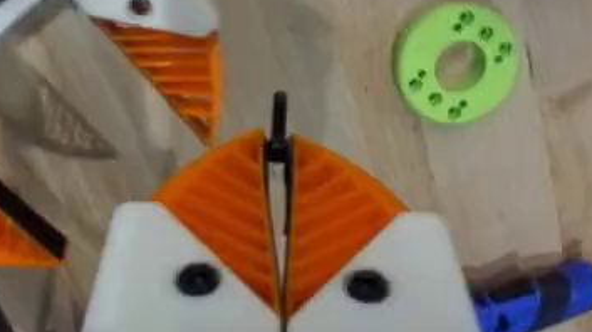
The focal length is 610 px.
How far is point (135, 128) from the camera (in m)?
0.45
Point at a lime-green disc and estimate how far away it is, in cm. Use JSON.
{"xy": [455, 25], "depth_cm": 43.1}
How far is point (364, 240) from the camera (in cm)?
15.4
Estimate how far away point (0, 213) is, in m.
0.28
